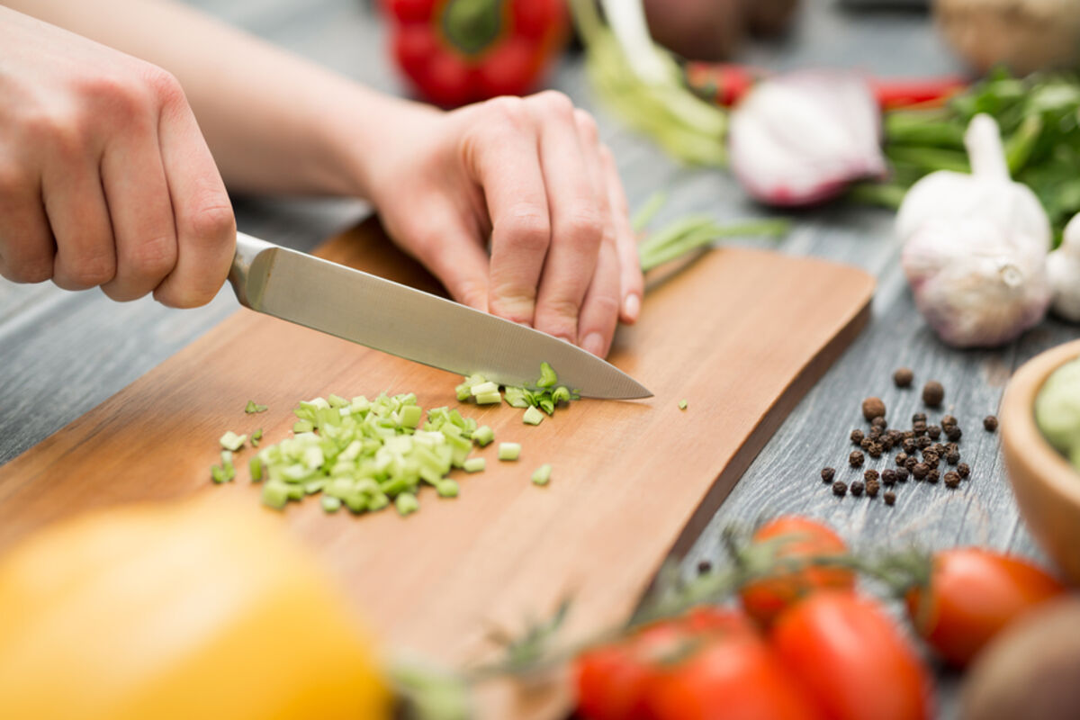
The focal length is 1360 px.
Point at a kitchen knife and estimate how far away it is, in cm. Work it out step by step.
Pixel: (410, 323)
Edge pixels: (232, 268), (650, 394)
Size in the image = √((650 - 232)² + (394 - 268)²) = 437 px
True size ≈ 15.1 cm
Depth = focal length × true size / size in the image = 1360 × 15.1 / 437 = 47.0 cm
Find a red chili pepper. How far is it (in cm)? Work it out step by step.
Pixel: (885, 91)
Edge pixels: (686, 77), (962, 88)
Size in the image = √((962 - 686)² + (88 - 77)²) = 276 px
True size ≈ 13.8 cm
Depth = focal length × true size / size in the image = 1360 × 13.8 / 276 = 68.0 cm
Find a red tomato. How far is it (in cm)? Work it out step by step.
Pixel: (976, 599)
Edge pixels: (914, 625), (1042, 570)
Size in the image = √((1042 - 914)² + (625 - 570)²) = 139 px
True size ≈ 3.8 cm
Depth = focal length × true size / size in the image = 1360 × 3.8 / 139 = 37.2 cm
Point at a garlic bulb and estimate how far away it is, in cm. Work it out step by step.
Pixel: (976, 247)
Edge pixels: (972, 119), (983, 346)
Size in the image = √((983 - 972)² + (346 - 119)²) = 227 px
True size ≈ 8.4 cm
Depth = focal length × true size / size in the image = 1360 × 8.4 / 227 = 50.3 cm
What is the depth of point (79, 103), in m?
0.420
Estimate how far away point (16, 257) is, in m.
0.433
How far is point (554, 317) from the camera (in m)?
0.483
